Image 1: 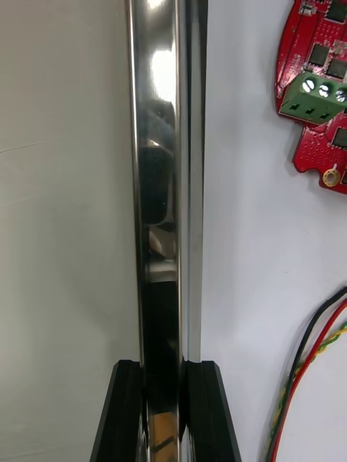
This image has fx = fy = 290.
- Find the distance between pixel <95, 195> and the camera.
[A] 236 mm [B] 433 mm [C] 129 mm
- [C]
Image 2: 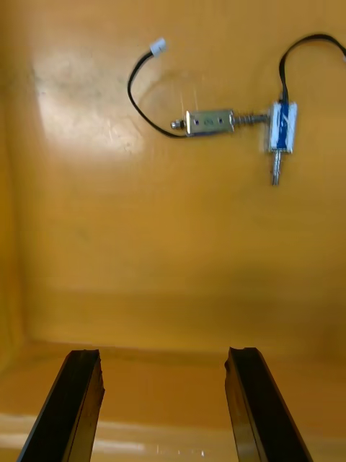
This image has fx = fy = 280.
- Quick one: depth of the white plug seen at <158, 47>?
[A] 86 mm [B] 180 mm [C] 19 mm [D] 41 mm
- [B]
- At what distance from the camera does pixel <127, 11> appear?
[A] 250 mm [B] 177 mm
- [B]
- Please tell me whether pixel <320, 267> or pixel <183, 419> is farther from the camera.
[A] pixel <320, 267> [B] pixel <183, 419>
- [A]
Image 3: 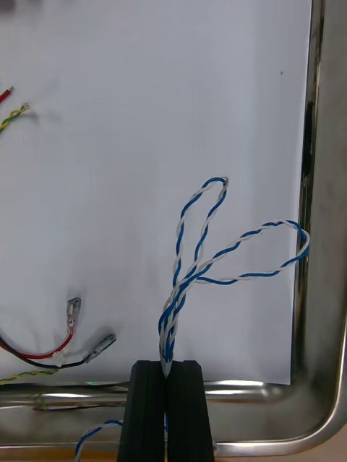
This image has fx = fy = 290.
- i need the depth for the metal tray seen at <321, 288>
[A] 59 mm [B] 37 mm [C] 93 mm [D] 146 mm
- [D]
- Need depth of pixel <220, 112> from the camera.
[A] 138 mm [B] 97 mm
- [A]
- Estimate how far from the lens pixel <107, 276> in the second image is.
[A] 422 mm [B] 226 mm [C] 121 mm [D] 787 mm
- [B]
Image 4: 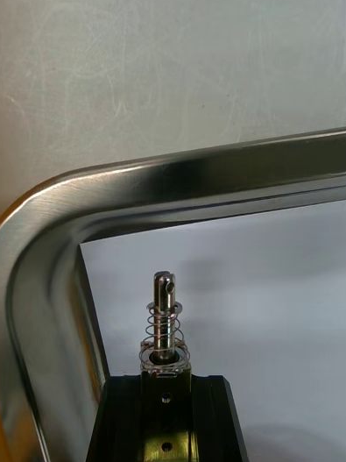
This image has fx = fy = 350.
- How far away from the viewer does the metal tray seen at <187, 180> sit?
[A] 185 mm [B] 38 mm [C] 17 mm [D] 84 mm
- [D]
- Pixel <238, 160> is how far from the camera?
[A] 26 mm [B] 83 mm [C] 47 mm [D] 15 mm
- [B]
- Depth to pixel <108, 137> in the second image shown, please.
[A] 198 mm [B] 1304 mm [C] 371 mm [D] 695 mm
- [A]
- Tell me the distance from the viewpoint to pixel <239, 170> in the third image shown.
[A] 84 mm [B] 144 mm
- [B]
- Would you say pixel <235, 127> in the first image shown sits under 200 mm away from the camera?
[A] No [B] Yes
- [B]
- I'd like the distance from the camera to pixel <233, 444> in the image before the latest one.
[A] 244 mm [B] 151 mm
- [B]
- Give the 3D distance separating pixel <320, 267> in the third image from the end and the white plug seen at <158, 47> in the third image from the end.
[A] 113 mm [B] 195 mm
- [B]
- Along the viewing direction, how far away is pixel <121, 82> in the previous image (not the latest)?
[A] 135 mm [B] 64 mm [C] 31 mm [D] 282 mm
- [A]
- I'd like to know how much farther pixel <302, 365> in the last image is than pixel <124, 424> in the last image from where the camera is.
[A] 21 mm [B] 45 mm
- [B]
